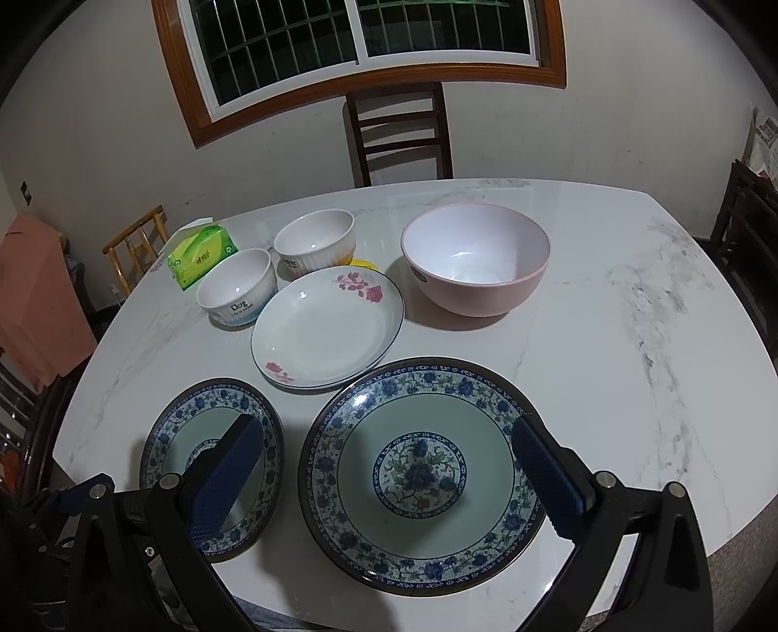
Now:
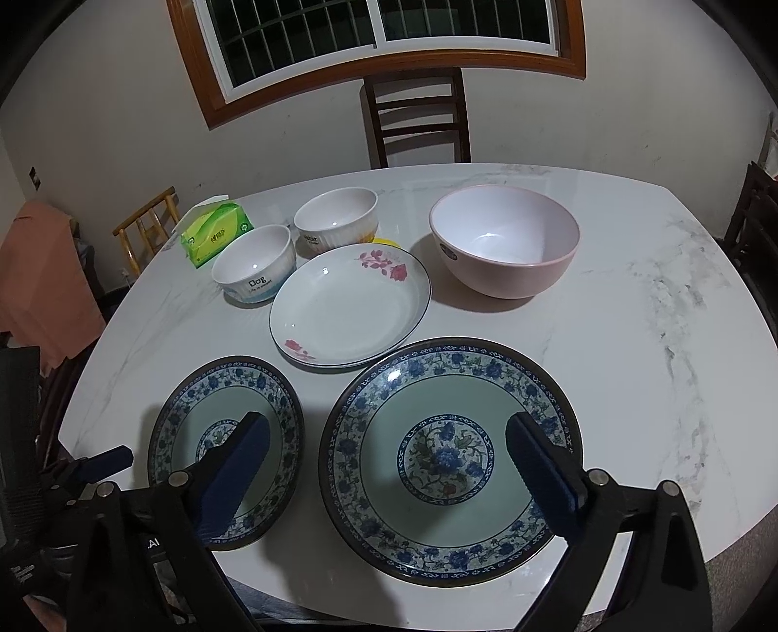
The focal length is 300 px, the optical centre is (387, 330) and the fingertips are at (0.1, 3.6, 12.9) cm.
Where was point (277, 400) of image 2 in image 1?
[259, 420]
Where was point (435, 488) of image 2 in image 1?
[409, 502]
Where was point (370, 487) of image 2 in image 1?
[347, 502]
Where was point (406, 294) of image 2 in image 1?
[381, 314]
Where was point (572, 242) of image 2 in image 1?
[543, 258]
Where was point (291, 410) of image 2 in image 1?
[272, 429]
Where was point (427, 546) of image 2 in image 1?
[403, 558]
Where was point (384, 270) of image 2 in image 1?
[360, 292]
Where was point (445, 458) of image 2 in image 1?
[418, 473]
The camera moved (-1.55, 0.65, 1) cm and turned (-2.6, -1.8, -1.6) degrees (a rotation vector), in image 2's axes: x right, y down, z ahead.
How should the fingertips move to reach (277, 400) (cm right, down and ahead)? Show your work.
Same point in image 1: (259, 420)
Lens distortion: too large to triangulate
Estimated depth: about 25.9 cm
Right of the camera: about -10.2 cm
Down from the camera: about 6.4 cm
From the fingertips = (right, down, depth) - fingertips = (-10.2, 6.4, 25.9) - (0.1, 3.6, 12.9) = (-10.3, 2.8, 13.0) cm
Would the fingertips close on that exact spot? no
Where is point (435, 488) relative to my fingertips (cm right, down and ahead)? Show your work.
Same point in image 1: (409, 502)
Lens distortion: too large to triangulate
Estimated depth: about 19.8 cm
Right of the camera: about 3.5 cm
Down from the camera: about 11.7 cm
From the fingertips = (right, down, depth) - fingertips = (3.5, 11.7, 19.8) - (0.1, 3.6, 12.9) = (3.4, 8.1, 6.9) cm
Would the fingertips close on that exact spot? no
